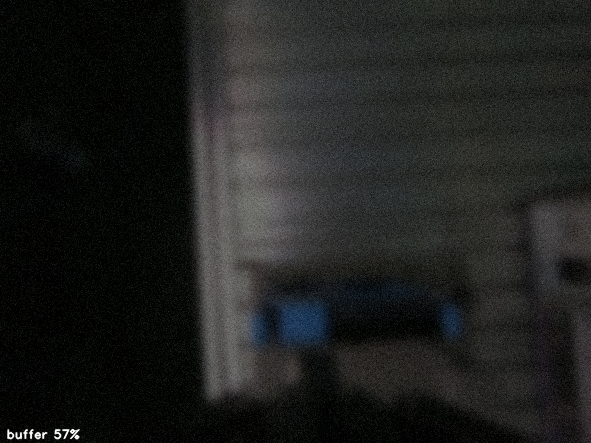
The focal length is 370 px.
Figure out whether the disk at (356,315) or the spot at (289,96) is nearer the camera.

the disk at (356,315)

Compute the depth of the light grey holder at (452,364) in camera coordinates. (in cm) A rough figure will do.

23 cm

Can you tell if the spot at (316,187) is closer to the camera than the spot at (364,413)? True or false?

false

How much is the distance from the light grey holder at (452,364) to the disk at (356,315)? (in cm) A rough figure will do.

8 cm

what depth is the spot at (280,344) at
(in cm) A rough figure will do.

21 cm

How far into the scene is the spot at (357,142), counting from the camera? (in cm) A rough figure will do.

37 cm

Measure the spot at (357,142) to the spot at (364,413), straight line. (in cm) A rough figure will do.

31 cm

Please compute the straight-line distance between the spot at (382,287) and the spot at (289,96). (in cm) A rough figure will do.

21 cm

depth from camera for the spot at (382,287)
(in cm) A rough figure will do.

29 cm

